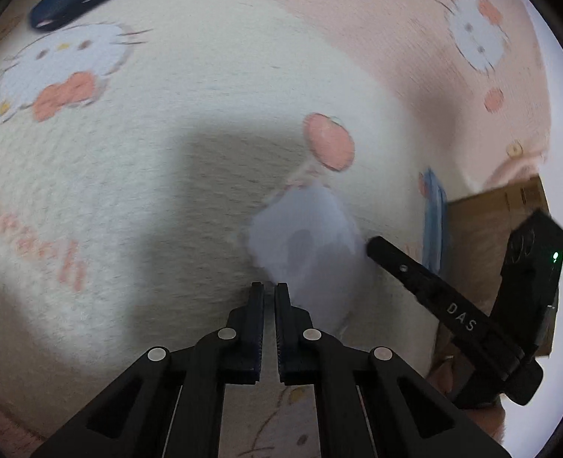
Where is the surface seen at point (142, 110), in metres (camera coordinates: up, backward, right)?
(0.070, -0.102, -0.080)

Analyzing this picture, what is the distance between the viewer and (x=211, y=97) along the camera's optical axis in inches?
4.98

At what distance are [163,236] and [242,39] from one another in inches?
6.88

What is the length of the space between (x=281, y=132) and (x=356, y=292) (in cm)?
13.3

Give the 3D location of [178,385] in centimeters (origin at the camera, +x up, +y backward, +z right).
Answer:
(-5.6, -6.1, -3.6)

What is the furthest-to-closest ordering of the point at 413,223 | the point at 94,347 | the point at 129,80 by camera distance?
1. the point at 413,223
2. the point at 129,80
3. the point at 94,347

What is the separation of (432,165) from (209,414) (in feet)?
1.311

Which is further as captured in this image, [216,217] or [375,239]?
[375,239]

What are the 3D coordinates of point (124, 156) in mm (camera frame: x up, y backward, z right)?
(39, -96, -83)

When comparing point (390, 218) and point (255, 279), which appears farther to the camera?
point (390, 218)

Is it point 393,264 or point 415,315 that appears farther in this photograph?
point 415,315

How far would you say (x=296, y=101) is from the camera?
16.5 cm

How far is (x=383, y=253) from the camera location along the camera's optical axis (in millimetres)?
162

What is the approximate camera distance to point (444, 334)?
0.775 ft

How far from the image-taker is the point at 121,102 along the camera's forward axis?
0.311ft

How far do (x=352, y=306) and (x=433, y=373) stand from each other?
0.231 meters

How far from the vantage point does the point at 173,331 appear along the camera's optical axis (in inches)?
3.87

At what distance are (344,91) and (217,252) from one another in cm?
20.7

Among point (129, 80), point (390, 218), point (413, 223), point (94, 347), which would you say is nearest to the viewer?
point (94, 347)

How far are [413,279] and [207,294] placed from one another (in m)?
0.125

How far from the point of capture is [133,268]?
93 mm

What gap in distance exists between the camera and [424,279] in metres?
0.118

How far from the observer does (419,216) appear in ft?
0.812
